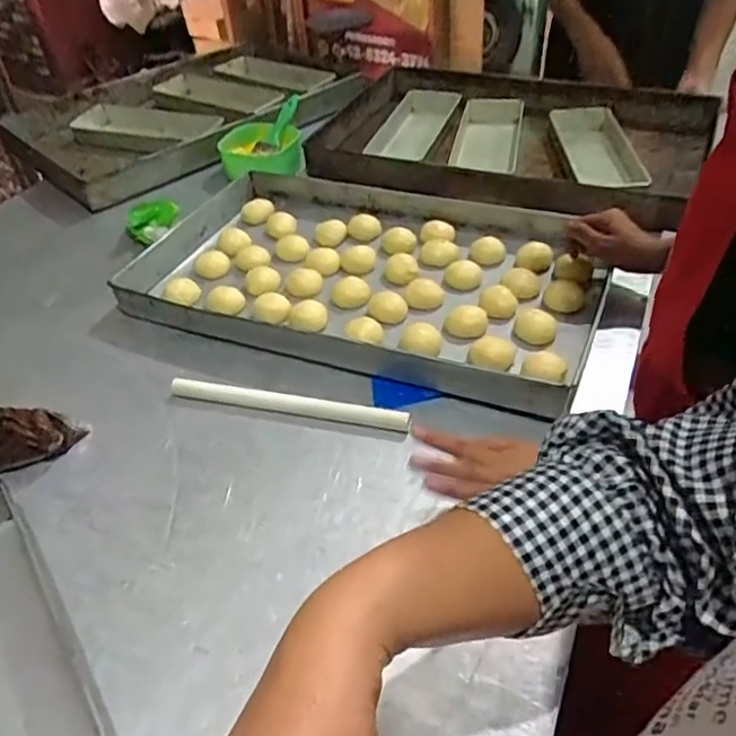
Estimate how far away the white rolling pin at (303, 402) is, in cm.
73.2
